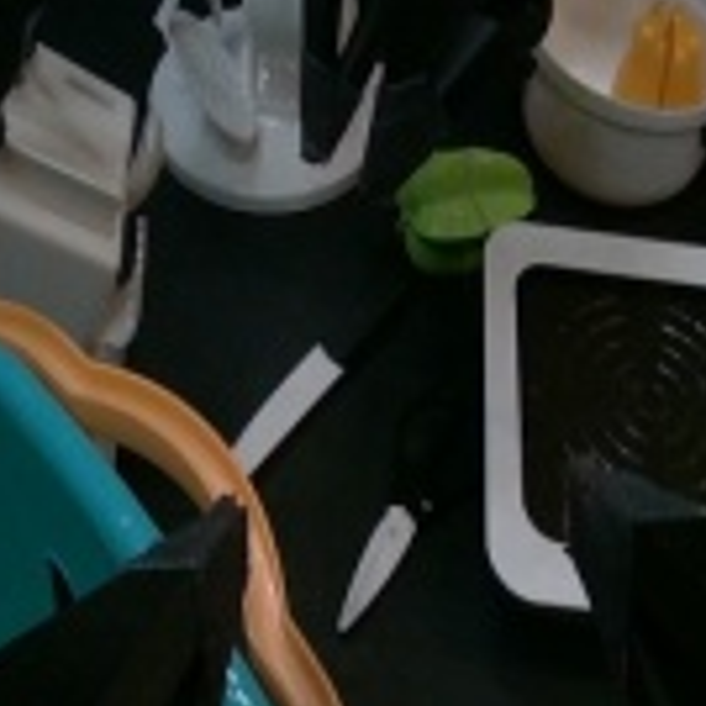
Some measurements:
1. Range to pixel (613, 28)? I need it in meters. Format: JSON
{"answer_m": 0.477}
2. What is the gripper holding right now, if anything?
The gripper doesn't appear to be holding anything between its fingers.
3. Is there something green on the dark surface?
Yes, there is a green object near the middle of the upper part of the photo.
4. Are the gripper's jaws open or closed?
Wide open
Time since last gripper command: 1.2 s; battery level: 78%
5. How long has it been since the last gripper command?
It has been 1.2 s since the last gripper command.
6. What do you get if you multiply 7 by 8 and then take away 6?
You get 50, because 7 times 8 is 56 and 56 minus 6 is 50.
